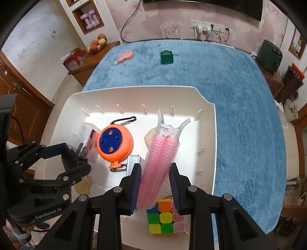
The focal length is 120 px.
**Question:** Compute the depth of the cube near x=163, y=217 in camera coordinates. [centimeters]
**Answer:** ~13.8 centimeters

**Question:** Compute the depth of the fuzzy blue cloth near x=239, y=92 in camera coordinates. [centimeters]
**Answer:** ~24.4 centimeters

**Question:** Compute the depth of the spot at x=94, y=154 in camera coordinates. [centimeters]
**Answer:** ~23.2 centimeters

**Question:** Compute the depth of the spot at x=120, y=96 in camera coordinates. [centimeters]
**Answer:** ~21.6 centimeters

